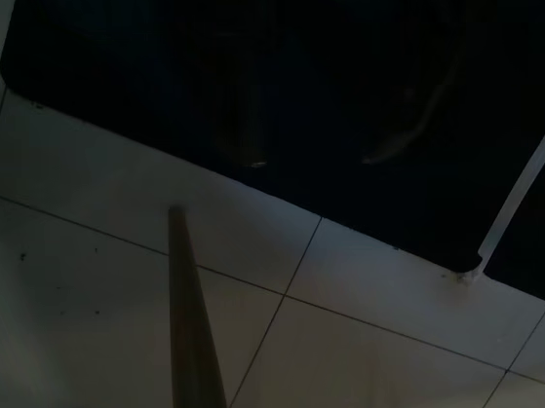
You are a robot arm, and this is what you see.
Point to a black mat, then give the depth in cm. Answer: x=113, y=39, 61.2 centimeters
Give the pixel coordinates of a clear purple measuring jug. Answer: clear purple measuring jug not visible
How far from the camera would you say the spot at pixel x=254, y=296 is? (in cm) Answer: 76.0
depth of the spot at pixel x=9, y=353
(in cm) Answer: 75.3
